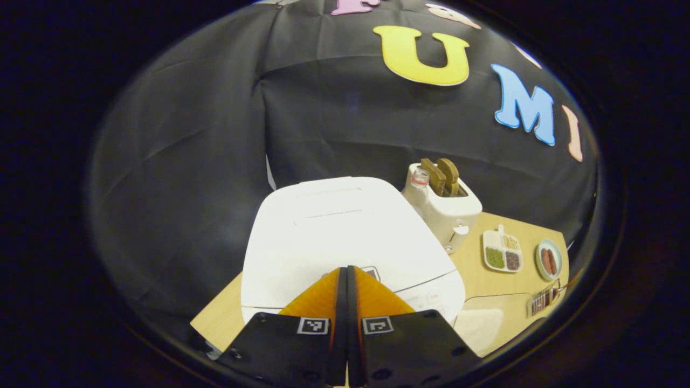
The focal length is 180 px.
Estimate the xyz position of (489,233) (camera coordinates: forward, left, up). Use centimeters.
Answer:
(40.8, -47.2, -13.5)

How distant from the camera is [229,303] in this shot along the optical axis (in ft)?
0.925

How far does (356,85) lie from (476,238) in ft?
2.359

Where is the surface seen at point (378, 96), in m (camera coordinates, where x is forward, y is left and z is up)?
(0.506, -0.115, 0.404)

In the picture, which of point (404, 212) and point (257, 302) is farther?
point (404, 212)

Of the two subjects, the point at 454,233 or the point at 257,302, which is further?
the point at 454,233

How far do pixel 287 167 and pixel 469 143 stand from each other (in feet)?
2.665

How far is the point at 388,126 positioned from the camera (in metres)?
0.562

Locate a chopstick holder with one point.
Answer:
(542, 302)

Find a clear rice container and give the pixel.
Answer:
(485, 323)

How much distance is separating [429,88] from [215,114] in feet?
2.594

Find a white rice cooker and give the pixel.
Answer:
(345,231)

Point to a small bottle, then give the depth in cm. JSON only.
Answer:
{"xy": [417, 186], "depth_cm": 35.0}

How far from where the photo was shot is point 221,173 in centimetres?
56.3

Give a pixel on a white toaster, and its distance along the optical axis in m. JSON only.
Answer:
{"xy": [447, 208], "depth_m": 0.316}

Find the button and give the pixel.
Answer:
[372,271]

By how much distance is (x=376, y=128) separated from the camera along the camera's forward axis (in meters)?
0.582

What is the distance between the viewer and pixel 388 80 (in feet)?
1.493

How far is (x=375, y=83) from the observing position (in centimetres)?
47.6

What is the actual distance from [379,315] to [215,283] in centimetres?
93.0

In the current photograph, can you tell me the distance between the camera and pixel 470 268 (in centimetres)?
33.5

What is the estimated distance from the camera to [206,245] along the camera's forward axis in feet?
1.745
